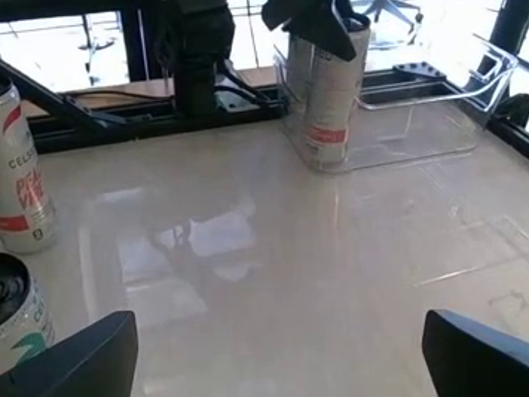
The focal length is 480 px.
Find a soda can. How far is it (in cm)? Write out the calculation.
Location: (336, 82)
Endpoints: (308, 85), (357, 95)
Size in pixels = sqrt((357 - 308)**2 + (95 - 85)**2) = 50 px
True size ~ 5.5 cm
Depth = focal length * true size / size in pixels = 480 * 5.5 / 50 = 52.8 cm
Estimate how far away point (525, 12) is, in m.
2.628
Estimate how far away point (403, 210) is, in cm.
51.9
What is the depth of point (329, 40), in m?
0.457
